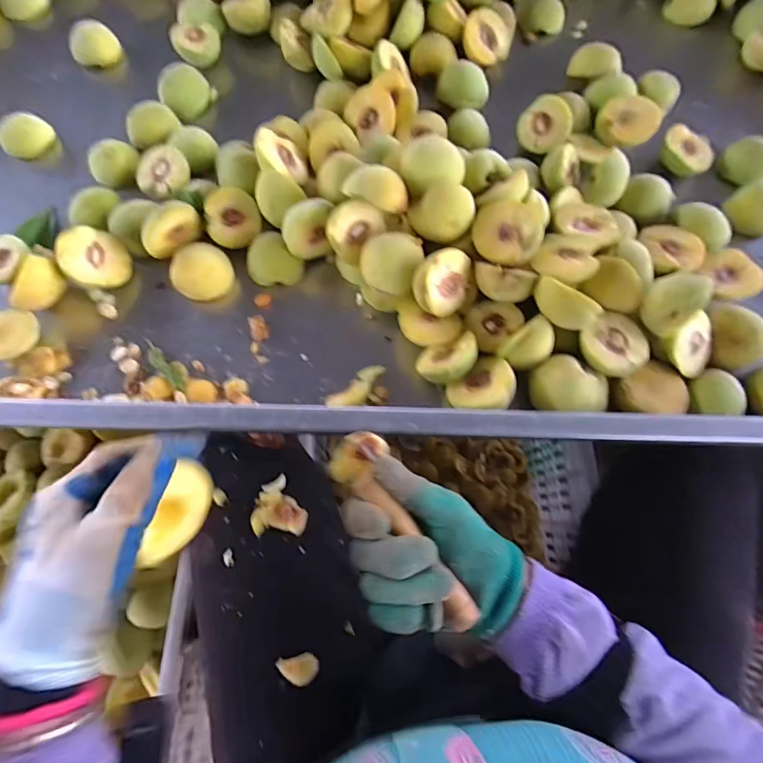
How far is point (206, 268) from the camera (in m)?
0.42
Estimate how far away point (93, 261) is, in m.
0.42
